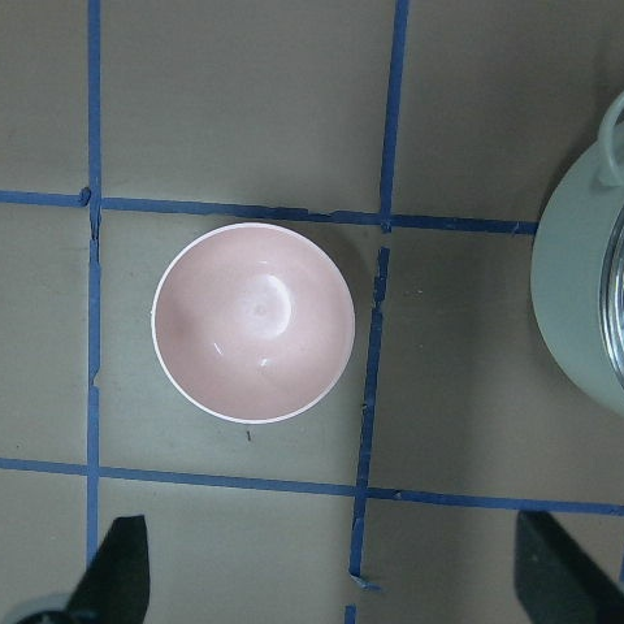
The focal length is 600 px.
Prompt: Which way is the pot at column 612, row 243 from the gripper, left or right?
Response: Confirmed: right.

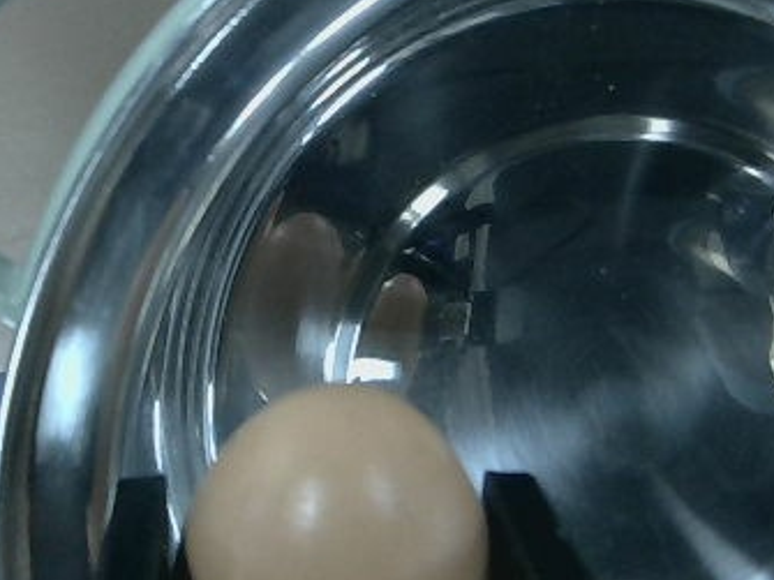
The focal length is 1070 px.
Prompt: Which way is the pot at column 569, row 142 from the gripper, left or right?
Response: Confirmed: right.

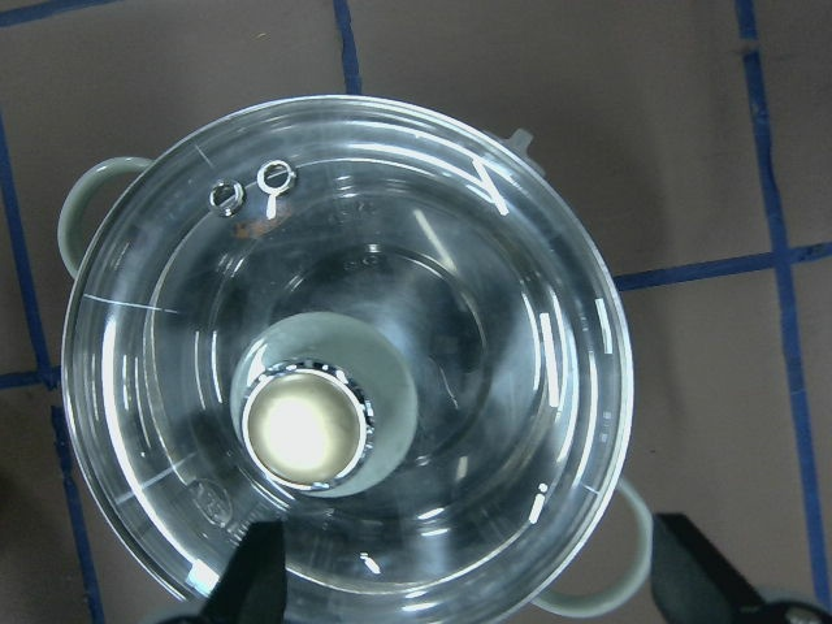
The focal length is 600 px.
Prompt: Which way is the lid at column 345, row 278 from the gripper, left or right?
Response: Confirmed: left.

